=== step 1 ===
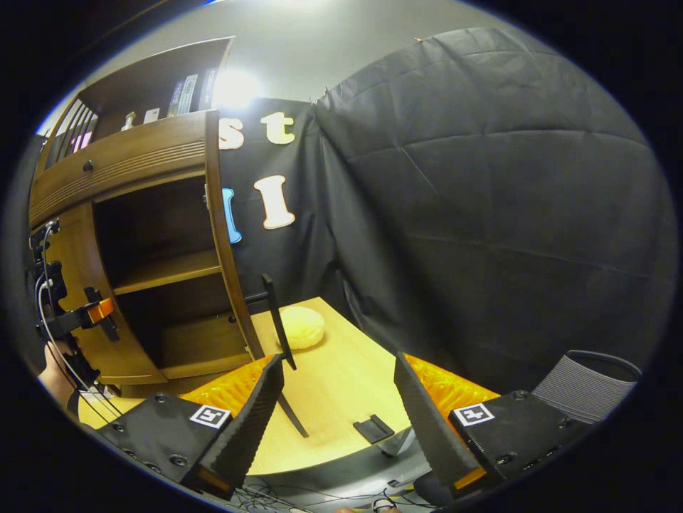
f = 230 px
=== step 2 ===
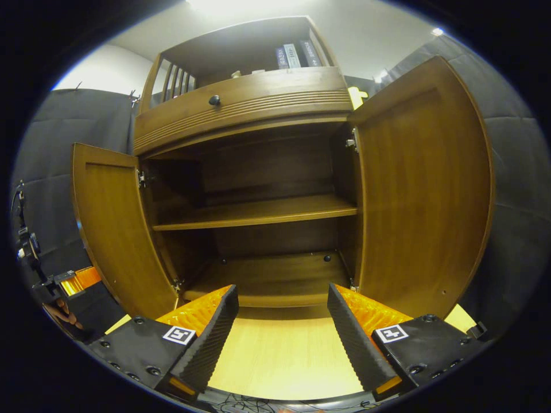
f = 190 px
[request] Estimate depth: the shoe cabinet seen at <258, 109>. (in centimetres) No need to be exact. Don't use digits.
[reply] Thirty centimetres.
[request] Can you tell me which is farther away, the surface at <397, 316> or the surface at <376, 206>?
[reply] The surface at <376, 206>.
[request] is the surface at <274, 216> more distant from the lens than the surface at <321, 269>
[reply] No.
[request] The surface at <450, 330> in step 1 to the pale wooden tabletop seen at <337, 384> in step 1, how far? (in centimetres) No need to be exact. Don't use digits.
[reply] Forty-seven centimetres.
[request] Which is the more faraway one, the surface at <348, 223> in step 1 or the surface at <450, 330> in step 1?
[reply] The surface at <348, 223> in step 1.
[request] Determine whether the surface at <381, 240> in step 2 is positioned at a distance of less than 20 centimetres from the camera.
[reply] No.
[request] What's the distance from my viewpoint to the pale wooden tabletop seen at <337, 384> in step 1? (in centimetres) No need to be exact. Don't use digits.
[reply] Forty-eight centimetres.
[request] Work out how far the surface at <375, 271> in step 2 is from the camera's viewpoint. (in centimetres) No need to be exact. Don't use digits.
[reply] Twenty-eight centimetres.
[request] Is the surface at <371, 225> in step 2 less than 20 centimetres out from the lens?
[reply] No.
